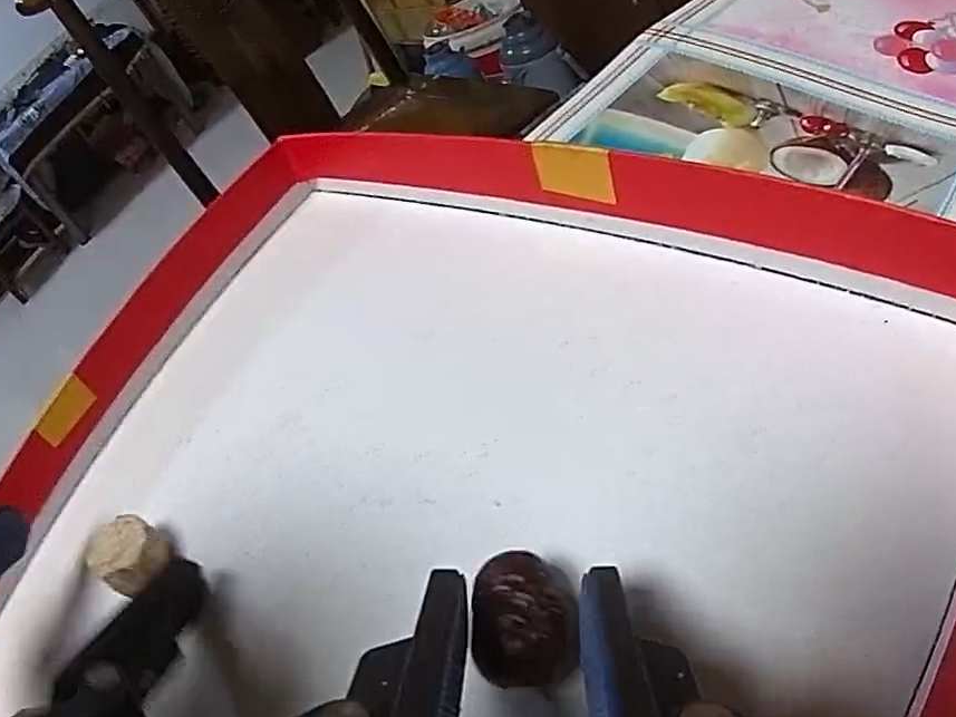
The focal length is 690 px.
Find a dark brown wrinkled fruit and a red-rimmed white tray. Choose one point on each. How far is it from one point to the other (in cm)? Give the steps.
Dark brown wrinkled fruit: pixel (519, 613), depth ≈ 11.8 cm
Red-rimmed white tray: pixel (749, 196), depth ≈ 14.8 cm
Gap in the image plane ≈ 10.2 cm
Depth gap = 14.8 - 11.8 = 3.0 cm
Straight-line distance = √(gap in the image plane² + depth gap²) = √(10.2² + 3.0²) = 10.6 cm
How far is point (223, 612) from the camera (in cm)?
15.8
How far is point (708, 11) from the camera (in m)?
0.249
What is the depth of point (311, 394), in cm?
19.1
